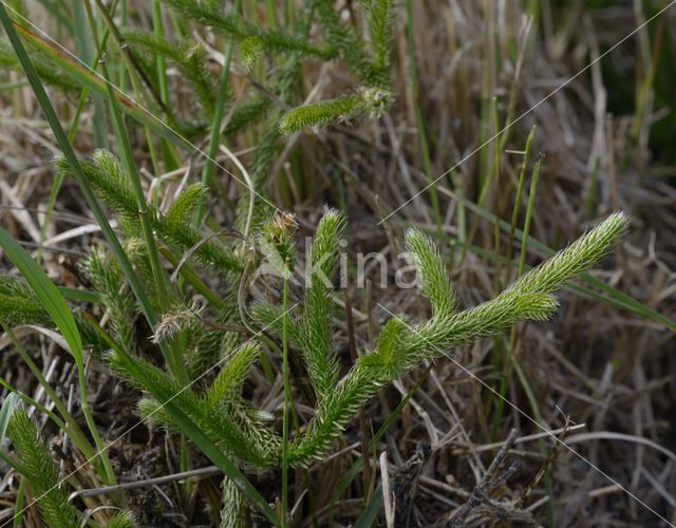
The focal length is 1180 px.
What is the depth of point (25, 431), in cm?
42.6
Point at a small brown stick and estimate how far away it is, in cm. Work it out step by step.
Location: (544, 466)
Endpoints: (518, 508), (570, 421)
Span in the image = √((570 - 518)² + (508 - 421)²) = 101 px
Physical span ≈ 4.0 cm
Distance = focal length · physical span / span in the image = 1180 · 4.0 / 101 = 46.7 cm
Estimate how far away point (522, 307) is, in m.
0.415
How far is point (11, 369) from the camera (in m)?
0.524
